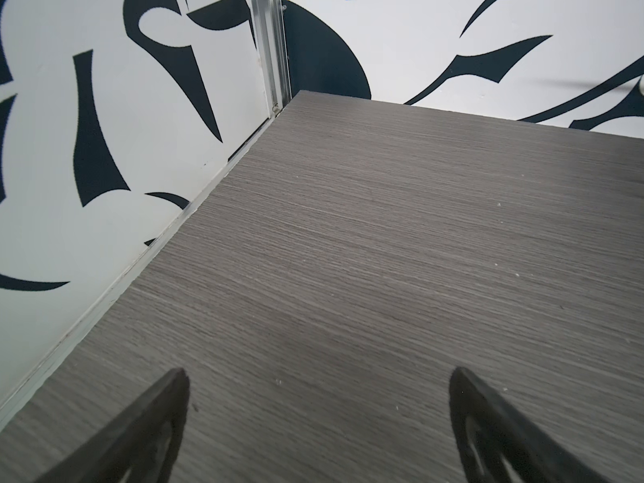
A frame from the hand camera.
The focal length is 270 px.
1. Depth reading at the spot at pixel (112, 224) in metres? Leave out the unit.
0.260
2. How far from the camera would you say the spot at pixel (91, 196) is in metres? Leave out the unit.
0.234
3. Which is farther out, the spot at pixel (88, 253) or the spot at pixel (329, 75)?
spot at pixel (329, 75)
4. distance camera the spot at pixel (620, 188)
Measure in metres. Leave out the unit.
0.271
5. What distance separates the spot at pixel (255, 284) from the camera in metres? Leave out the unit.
0.215
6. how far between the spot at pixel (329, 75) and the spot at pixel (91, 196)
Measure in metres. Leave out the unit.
0.358
